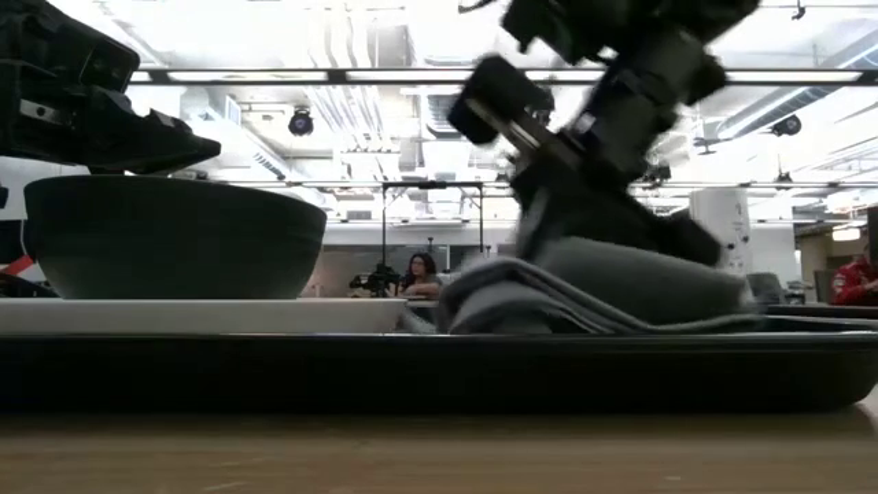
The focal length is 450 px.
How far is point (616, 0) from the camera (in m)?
0.274
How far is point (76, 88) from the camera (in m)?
0.347
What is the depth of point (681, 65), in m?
0.278
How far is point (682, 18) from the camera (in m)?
0.307
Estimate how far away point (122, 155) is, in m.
0.345
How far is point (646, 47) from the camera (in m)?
0.281
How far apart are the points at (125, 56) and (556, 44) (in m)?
0.356
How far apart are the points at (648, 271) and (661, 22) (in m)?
0.162
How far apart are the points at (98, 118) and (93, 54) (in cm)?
6.2
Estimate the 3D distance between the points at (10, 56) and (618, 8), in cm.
46.5
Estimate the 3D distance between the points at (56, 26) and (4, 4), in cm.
3.3
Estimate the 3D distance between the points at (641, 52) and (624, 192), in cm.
9.2
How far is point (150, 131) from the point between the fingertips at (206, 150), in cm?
4.0
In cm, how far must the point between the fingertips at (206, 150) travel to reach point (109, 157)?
6.7
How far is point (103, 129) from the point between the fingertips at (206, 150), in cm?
7.0
